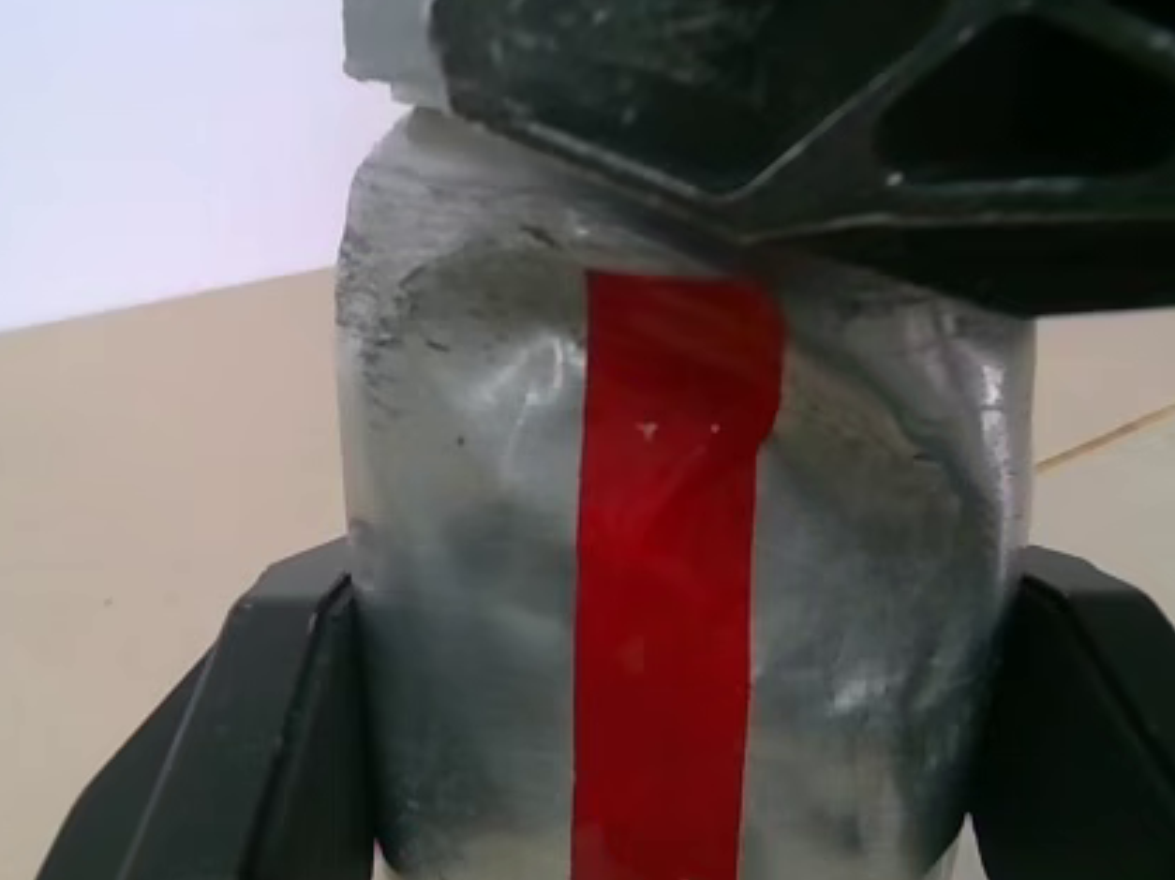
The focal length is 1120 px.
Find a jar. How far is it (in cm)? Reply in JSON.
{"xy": [678, 529], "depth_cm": 6.8}
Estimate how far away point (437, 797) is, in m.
0.08
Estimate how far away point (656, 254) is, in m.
0.07
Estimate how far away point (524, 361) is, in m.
0.07
